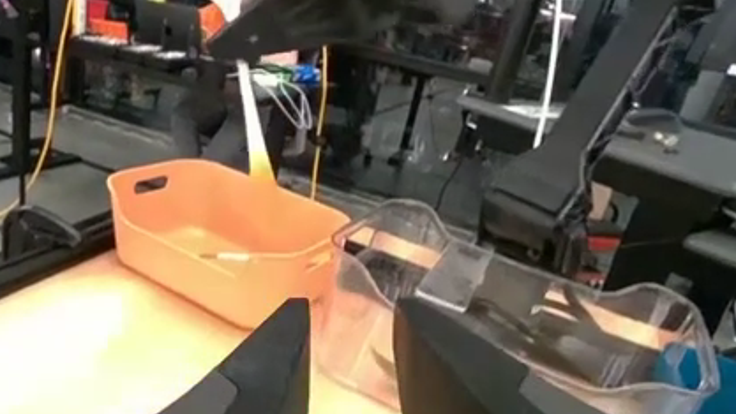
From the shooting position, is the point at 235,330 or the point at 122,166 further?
the point at 122,166

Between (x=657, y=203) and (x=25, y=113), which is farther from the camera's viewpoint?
(x=25, y=113)

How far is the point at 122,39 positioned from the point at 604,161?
1914mm

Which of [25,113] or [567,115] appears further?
[25,113]

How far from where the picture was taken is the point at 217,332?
450mm

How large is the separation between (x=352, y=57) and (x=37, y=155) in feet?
6.16

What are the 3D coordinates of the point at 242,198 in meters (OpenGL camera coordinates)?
(-0.132, 0.009, -0.588)

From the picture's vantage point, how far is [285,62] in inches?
93.89

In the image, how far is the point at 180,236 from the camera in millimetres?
582

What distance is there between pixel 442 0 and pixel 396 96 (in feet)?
11.34

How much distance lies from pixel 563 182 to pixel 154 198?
37.9 centimetres

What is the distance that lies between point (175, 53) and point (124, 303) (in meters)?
1.81

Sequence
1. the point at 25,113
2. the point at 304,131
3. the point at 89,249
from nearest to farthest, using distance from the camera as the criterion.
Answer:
the point at 89,249, the point at 304,131, the point at 25,113

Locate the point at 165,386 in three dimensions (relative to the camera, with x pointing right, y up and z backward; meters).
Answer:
(-0.139, -0.123, -0.374)

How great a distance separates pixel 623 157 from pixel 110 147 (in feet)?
10.10

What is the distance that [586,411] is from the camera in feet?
0.22

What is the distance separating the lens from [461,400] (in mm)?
73

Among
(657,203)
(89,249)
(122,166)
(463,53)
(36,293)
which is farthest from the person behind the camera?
(463,53)

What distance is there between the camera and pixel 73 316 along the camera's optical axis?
0.42 m

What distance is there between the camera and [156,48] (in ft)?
6.89

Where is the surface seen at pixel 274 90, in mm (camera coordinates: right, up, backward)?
(-340, 418, -2036)

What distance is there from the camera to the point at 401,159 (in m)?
3.73

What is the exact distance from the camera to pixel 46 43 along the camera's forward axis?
203.6 centimetres
